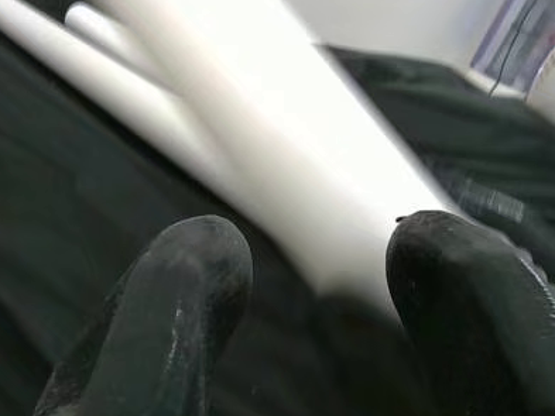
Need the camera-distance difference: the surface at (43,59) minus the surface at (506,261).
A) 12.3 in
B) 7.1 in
A) 12.3 in
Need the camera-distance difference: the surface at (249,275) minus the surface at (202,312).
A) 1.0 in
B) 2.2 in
A) 1.0 in
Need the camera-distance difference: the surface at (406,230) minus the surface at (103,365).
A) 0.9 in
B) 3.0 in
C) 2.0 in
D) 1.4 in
D) 1.4 in
